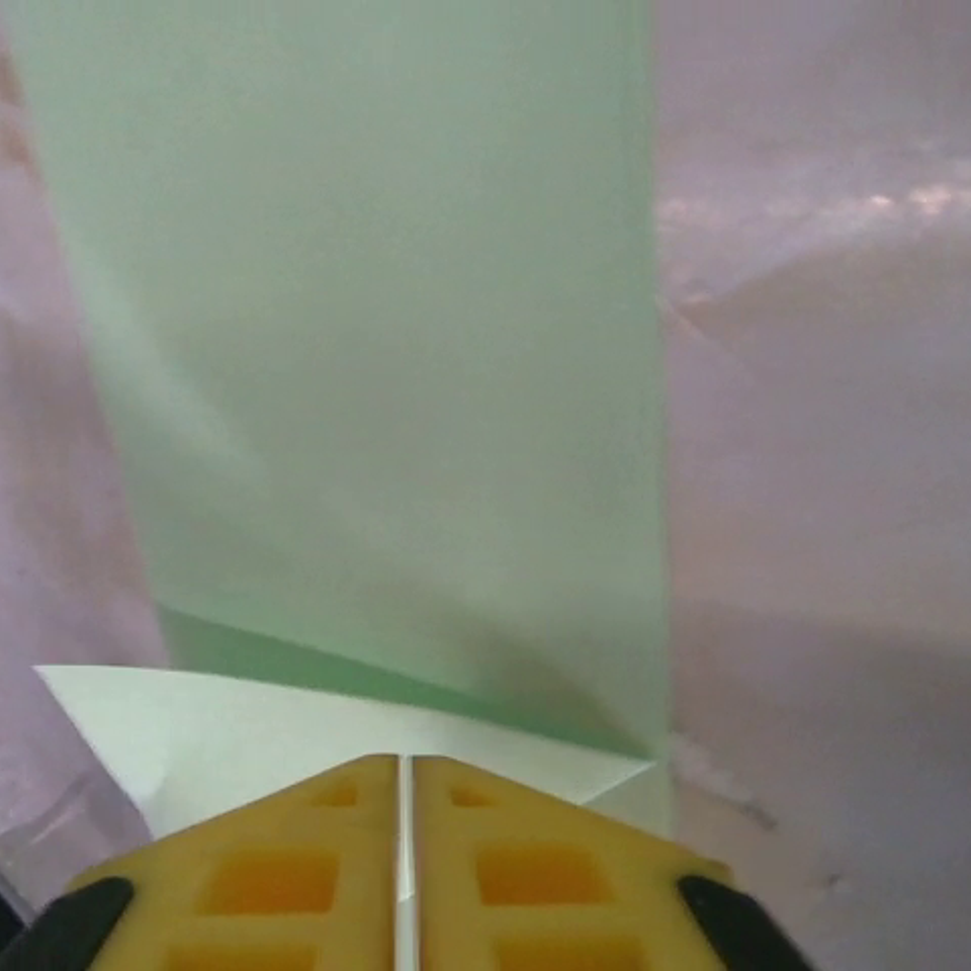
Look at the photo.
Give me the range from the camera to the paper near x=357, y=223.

8.6 cm.

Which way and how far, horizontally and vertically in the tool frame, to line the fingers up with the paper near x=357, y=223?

Left: 0.5 cm, then up: 6.1 cm.

